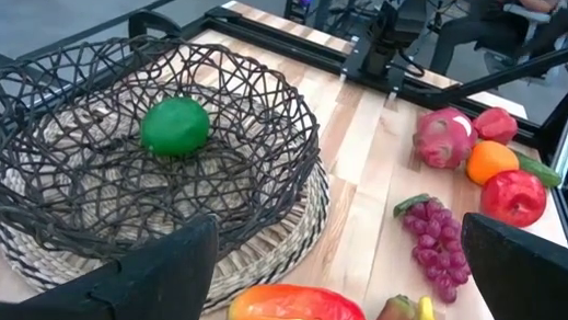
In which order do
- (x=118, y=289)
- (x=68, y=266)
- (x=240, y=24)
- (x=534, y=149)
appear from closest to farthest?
(x=118, y=289), (x=68, y=266), (x=534, y=149), (x=240, y=24)

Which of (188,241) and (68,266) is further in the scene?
(68,266)

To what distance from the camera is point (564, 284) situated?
6.4 centimetres

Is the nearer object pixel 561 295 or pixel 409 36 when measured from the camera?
pixel 561 295

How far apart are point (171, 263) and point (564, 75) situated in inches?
170.07

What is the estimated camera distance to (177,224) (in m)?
0.379

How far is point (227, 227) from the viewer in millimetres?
283

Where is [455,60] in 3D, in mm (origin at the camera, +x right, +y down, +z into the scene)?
(1330, -767, 2666)

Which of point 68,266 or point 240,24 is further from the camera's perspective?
point 240,24

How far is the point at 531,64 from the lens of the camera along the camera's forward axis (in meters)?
0.581

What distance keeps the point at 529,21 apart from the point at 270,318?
243.1cm

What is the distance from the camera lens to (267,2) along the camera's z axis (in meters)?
3.137

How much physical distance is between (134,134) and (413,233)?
382 millimetres

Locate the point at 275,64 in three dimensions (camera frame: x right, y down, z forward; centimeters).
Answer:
(-1.6, -18.9, 71.0)

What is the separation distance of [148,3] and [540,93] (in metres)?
3.232

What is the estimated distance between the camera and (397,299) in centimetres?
34.4

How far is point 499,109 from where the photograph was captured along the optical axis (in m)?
0.599

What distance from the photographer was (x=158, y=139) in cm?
42.0

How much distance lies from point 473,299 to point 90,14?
9.320 ft

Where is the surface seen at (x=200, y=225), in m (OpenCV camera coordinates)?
(-0.023, 0.018, 0.099)

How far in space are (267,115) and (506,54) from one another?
2.329 metres

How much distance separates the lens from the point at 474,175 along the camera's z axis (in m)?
0.539

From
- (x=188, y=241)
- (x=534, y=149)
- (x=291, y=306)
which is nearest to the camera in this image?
(x=188, y=241)
